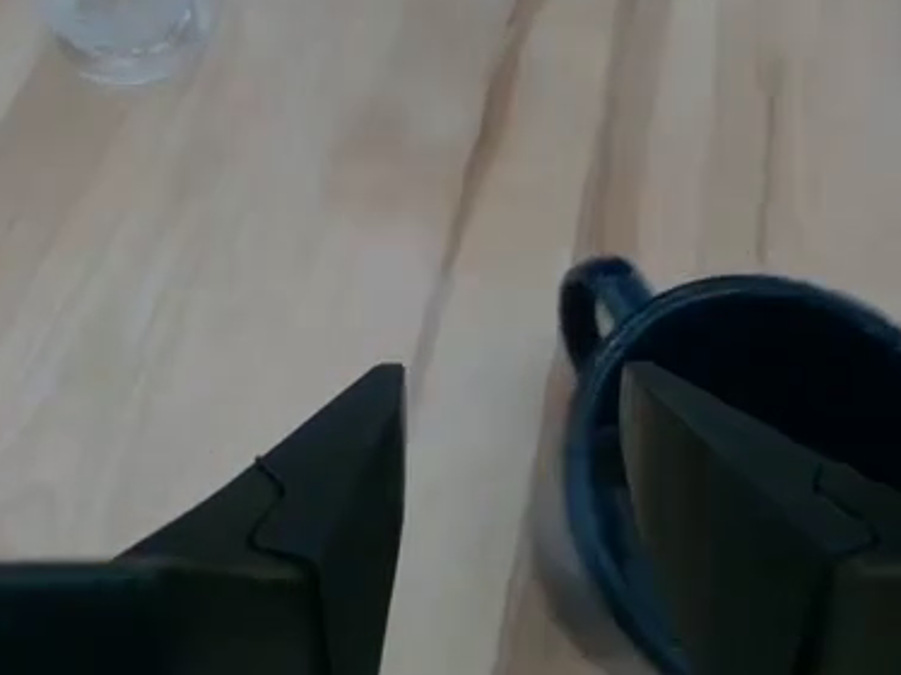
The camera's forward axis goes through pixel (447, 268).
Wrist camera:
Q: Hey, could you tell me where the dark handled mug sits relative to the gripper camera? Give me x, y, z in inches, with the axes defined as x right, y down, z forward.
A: (3.3, 0.8, 8.0)
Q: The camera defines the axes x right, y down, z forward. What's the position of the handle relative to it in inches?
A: (1.7, 0.2, 8.7)
